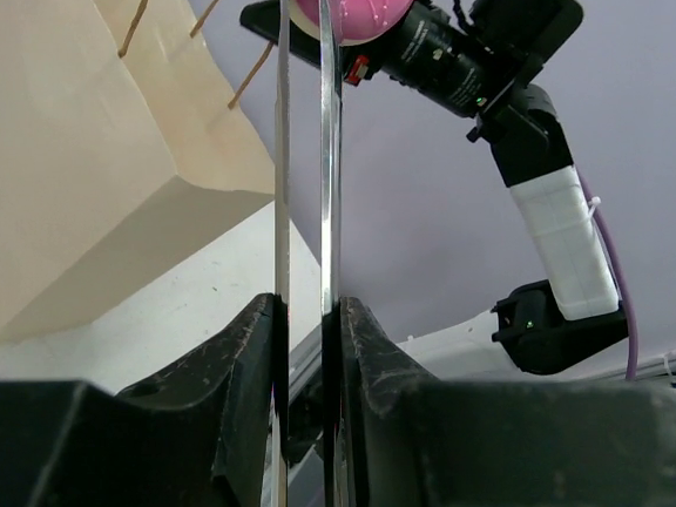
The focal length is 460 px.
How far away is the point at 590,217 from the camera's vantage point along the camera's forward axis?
42.7cm

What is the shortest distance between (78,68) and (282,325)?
0.281 metres

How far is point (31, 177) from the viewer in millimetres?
354

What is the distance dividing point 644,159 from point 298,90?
592 mm

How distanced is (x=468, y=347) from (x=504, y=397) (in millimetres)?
559

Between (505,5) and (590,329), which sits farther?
(590,329)

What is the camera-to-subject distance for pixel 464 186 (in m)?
0.827

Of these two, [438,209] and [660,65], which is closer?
[660,65]

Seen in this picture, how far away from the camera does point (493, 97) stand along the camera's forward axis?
379 millimetres

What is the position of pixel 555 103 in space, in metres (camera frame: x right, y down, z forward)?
(0.329, -0.226, 0.701)

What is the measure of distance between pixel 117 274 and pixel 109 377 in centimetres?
17.6

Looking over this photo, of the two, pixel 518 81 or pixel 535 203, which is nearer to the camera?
pixel 518 81

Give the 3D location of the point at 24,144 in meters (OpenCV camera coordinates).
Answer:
(-0.247, -0.085, 0.352)

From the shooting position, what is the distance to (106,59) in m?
0.300

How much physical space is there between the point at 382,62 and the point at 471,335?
1.157 ft

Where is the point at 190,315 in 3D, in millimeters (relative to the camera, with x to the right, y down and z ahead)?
(-206, 86, 637)

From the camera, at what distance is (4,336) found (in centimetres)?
43.0

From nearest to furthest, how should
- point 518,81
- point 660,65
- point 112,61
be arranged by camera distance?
1. point 112,61
2. point 518,81
3. point 660,65

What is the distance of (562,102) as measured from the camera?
69.6cm

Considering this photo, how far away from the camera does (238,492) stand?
0.285ft

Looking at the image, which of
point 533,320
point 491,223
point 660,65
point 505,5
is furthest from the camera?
point 491,223

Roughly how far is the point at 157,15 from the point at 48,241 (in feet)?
0.734

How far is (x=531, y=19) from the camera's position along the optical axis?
0.339m
